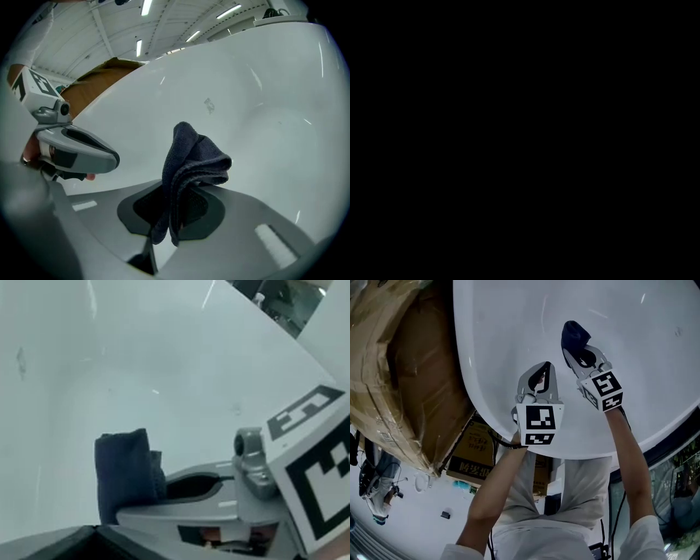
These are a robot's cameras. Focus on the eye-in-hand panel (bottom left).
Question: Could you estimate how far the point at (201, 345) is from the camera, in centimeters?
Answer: It's about 67.7 centimeters away.

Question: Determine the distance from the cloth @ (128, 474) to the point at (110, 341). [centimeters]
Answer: I get 70.4 centimeters.

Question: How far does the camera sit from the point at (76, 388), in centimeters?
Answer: Approximately 62.4 centimeters.

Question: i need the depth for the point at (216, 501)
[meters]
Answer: 0.148 meters or so.

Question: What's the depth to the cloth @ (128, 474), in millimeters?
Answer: 160 millimeters, roughly.

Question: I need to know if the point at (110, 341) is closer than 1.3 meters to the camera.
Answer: yes

